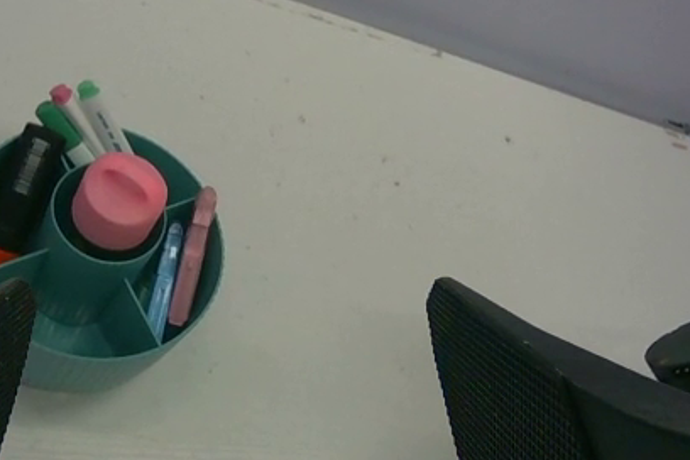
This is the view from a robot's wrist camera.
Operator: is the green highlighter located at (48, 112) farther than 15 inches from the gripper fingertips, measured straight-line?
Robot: no
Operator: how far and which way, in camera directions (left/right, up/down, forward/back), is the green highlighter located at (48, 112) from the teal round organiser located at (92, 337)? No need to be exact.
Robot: 1 inch to the left; 5 inches up; 1 inch back
